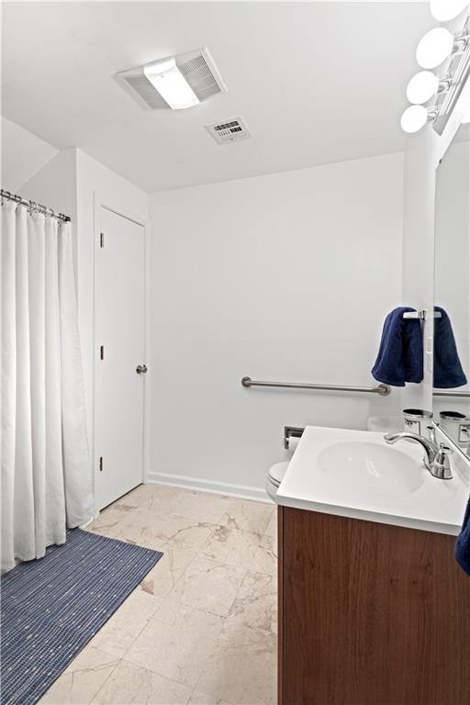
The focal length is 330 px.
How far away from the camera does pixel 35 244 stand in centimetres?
181

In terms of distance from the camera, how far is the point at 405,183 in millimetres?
2000

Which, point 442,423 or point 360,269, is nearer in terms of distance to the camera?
point 442,423

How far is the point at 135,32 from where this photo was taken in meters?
1.23

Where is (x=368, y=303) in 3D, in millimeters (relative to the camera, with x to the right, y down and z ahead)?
(862, -317, 2141)

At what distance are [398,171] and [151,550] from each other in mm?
2685

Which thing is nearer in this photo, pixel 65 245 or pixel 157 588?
pixel 157 588

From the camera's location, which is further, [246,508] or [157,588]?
[246,508]

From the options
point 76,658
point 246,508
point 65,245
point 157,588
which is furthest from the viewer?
point 246,508

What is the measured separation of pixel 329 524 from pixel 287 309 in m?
1.66

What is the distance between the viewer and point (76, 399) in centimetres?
200

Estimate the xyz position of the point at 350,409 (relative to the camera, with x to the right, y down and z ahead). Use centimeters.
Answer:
(77, 38, 221)

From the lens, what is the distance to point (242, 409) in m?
2.47

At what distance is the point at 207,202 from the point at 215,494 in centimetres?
222

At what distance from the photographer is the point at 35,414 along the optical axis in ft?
5.88

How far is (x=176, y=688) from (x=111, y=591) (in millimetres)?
575

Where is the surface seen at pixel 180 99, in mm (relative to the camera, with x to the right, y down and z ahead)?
(-255, -1183, 1551)

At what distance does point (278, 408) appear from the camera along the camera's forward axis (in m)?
2.38

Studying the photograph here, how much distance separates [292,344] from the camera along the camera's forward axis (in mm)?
2328

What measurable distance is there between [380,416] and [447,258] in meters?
1.18

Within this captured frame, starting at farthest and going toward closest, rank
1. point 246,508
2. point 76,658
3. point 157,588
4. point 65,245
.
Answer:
point 246,508 > point 65,245 > point 157,588 > point 76,658

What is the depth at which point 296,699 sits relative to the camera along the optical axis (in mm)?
887

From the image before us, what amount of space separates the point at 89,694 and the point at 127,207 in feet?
8.56
